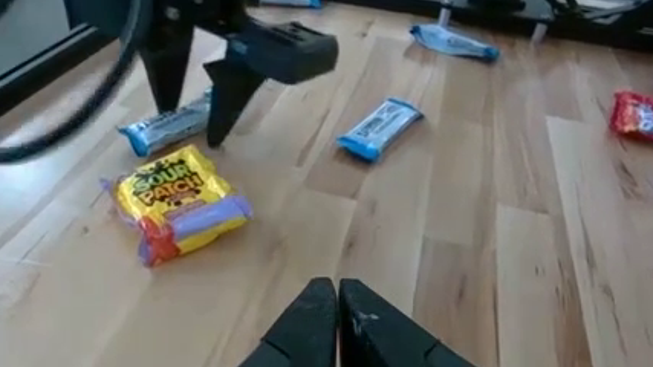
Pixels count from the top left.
Prompt: Any idea how wide the yellow packet @ (x=179, y=204) is (centimeters)? Return JSON.
Response: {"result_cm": 5.9}

Prompt: Say the depth of the red candy packet @ (x=652, y=120). [centimeters] Return JSON.
Response: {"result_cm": 40.7}

